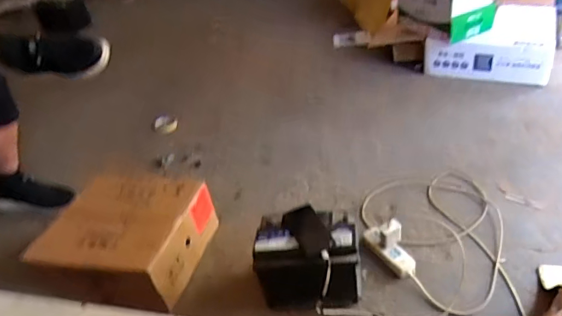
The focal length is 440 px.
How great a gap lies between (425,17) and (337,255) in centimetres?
121.4

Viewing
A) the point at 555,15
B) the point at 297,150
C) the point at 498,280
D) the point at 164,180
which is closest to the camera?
the point at 498,280

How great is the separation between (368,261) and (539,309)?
41.9 cm

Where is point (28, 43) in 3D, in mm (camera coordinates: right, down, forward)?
(-663, -300, 1354)

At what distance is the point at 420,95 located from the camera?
67.10 inches

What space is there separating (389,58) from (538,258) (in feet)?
3.609

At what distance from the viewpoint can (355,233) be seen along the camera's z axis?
986 mm

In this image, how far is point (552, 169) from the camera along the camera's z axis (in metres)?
1.265

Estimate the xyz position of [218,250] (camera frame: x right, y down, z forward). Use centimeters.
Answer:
(-16.8, 26.5, 126.9)

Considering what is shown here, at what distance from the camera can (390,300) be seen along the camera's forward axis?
3.262 feet

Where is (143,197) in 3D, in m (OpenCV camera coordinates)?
(-0.350, 0.108, 1.228)

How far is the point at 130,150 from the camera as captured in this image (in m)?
2.277

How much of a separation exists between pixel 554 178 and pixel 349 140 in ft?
2.363

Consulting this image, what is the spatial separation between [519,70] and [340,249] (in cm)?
120.7

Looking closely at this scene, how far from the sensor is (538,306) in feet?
2.940

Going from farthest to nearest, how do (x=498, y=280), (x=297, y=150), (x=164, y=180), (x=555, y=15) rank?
(x=555, y=15), (x=297, y=150), (x=164, y=180), (x=498, y=280)

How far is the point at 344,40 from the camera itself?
7.492ft

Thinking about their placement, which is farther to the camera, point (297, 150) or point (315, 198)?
point (297, 150)

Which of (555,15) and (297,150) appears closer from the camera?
(297,150)

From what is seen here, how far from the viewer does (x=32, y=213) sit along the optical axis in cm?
152.5

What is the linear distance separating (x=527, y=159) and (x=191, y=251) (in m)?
1.072

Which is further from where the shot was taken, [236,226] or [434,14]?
[434,14]

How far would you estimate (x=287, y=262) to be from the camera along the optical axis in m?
0.965
